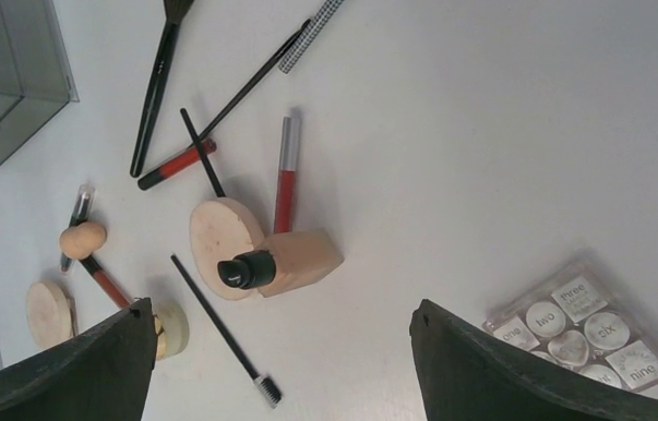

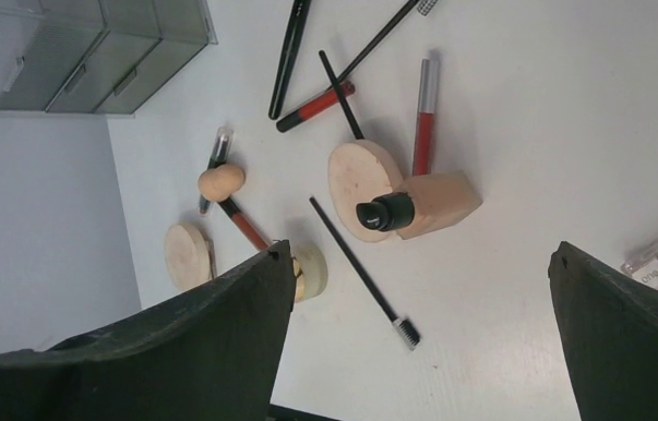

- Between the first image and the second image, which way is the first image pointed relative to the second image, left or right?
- right
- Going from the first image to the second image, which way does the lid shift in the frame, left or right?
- right
